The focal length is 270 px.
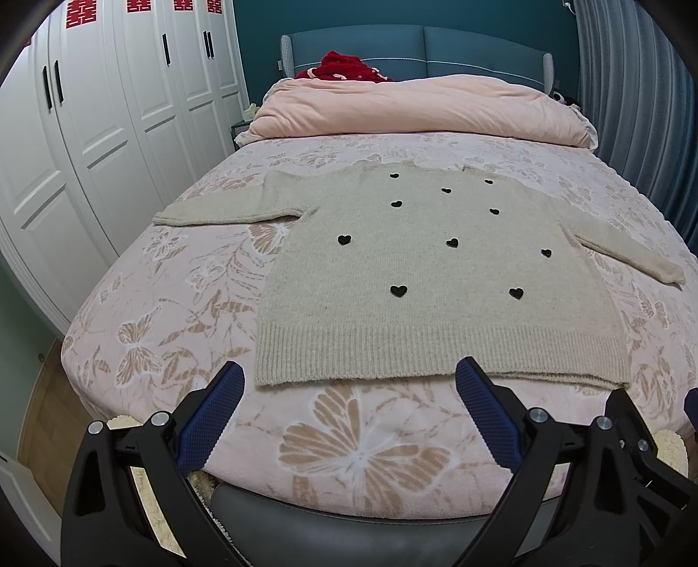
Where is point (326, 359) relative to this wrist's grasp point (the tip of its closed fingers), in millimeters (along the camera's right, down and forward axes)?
(-22, 39, 123)

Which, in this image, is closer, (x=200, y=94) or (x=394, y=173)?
(x=394, y=173)

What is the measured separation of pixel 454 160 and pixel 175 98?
152.7 centimetres

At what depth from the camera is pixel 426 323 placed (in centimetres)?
27.7

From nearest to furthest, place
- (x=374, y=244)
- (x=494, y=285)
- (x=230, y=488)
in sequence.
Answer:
1. (x=230, y=488)
2. (x=494, y=285)
3. (x=374, y=244)

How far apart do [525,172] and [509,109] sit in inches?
23.16

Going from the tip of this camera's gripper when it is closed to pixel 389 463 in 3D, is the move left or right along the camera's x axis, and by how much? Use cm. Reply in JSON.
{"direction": "right", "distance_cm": 3.5}

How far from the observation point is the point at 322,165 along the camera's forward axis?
664 millimetres

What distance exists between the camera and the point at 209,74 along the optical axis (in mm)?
1225

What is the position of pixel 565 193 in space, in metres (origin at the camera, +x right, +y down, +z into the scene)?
(0.594, -0.246, 0.525)

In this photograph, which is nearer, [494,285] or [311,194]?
[494,285]

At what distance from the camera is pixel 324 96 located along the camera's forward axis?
89.4cm

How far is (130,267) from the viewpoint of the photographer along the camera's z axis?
415 mm

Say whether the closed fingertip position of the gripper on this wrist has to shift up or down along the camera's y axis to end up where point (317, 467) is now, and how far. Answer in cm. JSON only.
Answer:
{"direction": "down", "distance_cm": 12.7}

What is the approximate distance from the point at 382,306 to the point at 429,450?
16.3 cm

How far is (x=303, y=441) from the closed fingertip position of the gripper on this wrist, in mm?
138

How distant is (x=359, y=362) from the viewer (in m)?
0.249

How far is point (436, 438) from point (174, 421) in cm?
21.0

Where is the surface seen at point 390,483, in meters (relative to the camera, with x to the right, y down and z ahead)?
(0.035, 0.171, 0.180)

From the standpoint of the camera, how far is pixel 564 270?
1.012 feet

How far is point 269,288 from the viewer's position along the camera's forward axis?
32.6cm

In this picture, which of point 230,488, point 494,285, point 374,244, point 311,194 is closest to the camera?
point 230,488

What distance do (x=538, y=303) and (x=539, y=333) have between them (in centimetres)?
4.7

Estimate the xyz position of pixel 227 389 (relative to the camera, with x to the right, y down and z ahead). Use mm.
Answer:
(-47, 42, 92)

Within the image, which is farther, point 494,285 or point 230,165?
point 230,165

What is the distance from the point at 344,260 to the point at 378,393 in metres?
0.188

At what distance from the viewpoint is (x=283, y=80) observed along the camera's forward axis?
1.158 m
